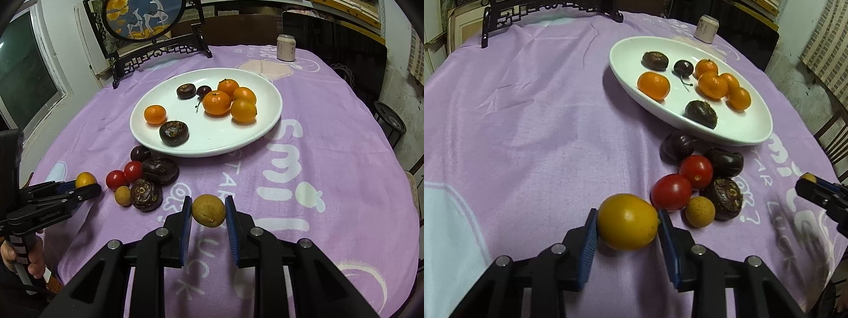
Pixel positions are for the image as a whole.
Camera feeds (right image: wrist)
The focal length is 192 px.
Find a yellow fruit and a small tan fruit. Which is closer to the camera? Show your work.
Yellow fruit: at (628, 230), depth ≈ 9.7 cm
Small tan fruit: at (700, 216), depth ≈ 13.4 cm
Comparison: 9.7 < 13.4
Closer: yellow fruit
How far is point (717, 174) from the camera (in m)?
0.158
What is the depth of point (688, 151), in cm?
16.0
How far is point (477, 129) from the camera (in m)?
0.152
